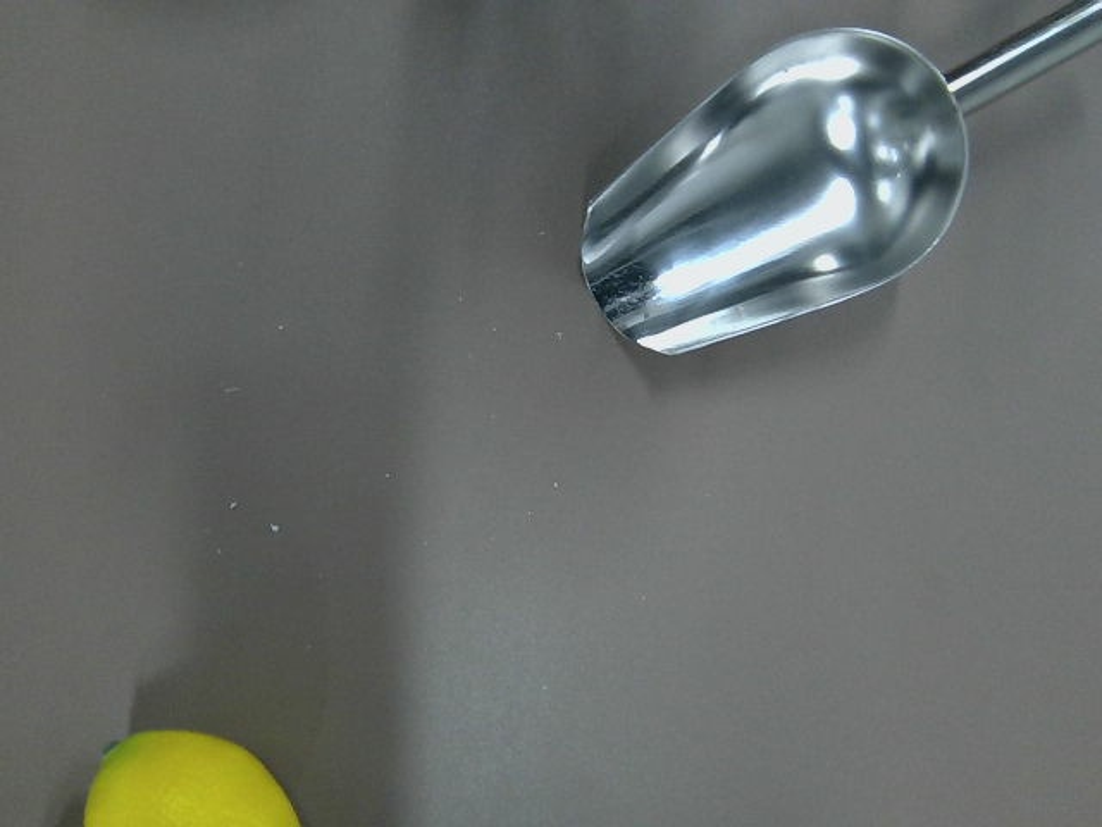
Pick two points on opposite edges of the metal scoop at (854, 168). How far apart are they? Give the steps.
Actual span ≈ 9.6 cm
Edges: (802, 39), (897, 275)
Span in pixels = √((897 − 802)² + (275 − 39)²) = 254 px
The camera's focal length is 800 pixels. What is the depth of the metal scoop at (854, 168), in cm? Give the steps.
Distance = focal length × actual span ÷ span in pixels = 800 × 9.6 ÷ 254 = 30.2 cm
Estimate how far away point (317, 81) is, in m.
0.326
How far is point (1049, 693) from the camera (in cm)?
35.2
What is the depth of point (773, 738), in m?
0.348
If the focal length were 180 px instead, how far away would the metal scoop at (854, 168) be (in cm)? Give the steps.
Distance = focal length × actual span ÷ span in pixels = 180 × 9.6 ÷ 254 = 6.8 cm
